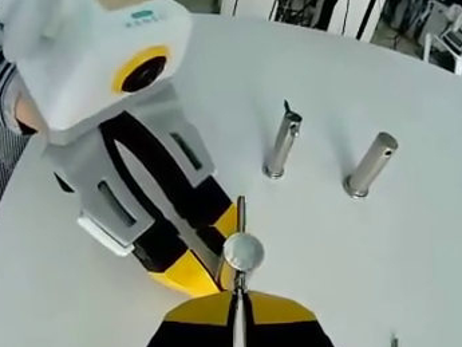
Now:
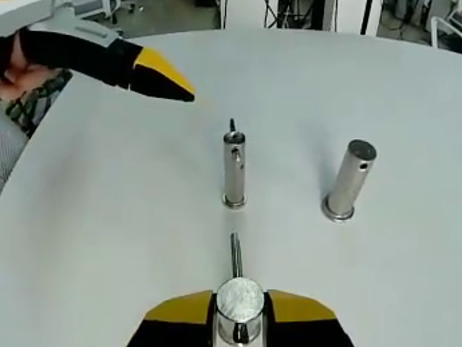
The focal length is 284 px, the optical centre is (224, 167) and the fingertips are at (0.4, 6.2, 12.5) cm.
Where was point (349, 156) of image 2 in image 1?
[377, 144]
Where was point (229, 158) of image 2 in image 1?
[283, 134]
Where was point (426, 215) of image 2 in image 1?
[423, 205]
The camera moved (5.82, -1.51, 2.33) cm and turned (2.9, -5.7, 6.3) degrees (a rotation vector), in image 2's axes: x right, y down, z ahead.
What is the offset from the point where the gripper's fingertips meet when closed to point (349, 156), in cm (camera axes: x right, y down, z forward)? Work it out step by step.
Match in image 1: (377, 144)
Lens distortion: too large to triangulate
Depth ≈ 16.4 cm
Right of the camera ≈ 7.7 cm
Down from the camera ≈ -0.7 cm
Offset = (right, down, depth) - fingertips = (7.7, -0.7, 16.4) - (0.4, 6.2, 12.5) = (7.3, -6.9, 3.9) cm
Would closing now pinch that exact spot? no
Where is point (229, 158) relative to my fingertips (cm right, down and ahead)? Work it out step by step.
Match in image 1: (283, 134)
Lens distortion: small
Corrected for the turn = (283, 134) rotated by (-2.9, 5.7, -6.3) degrees = (309, 140)
Shift in x = 309 - 229 = 80 px
Pixels from centre = 309 - 224 = 85 px
Depth = (focal length × move right - pixels from centre × move ahead) / shift = (284 × 5.82 - 85 × 2.33) / 80 = (1652.88 - 198.05) / 80 = 1454.83 / 80 = 18.2 cm
Right of the camera = (x - centre x) × depth / focal length = (229 - 224) × 18.2 / 284 = 0.3 cm
Down from the camera = (y - centre y) × depth / focal length = (158 - 167) × 18.2 / 284 = -0.6 cm
Offset = (right, down, depth) - fingertips = (0.3, -0.6, 18.2) - (0.4, 6.2, 12.5) = (-0.1, -6.8, 5.7) cm
Would closing now pinch that exact spot? no
